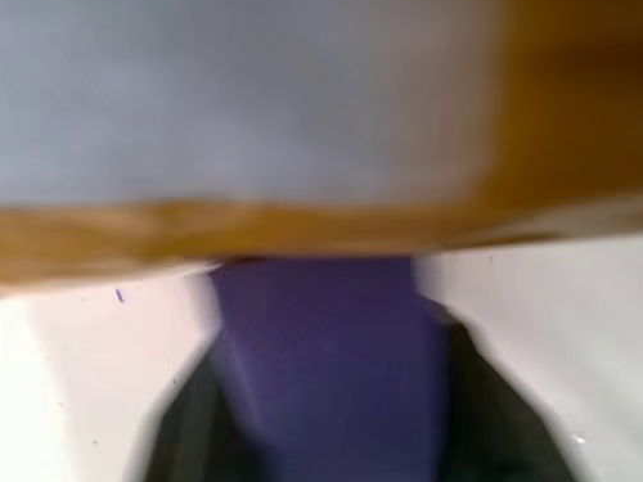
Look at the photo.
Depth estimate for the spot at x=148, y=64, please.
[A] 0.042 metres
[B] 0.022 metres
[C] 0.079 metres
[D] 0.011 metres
C

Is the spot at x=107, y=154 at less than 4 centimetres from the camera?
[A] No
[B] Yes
A

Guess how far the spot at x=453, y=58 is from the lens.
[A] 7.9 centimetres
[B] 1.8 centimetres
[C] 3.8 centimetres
A

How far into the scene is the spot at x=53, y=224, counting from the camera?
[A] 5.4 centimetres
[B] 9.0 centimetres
B

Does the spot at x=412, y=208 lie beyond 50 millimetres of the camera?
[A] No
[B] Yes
B

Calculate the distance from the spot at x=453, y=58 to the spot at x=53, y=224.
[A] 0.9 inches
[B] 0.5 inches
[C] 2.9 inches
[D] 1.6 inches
C

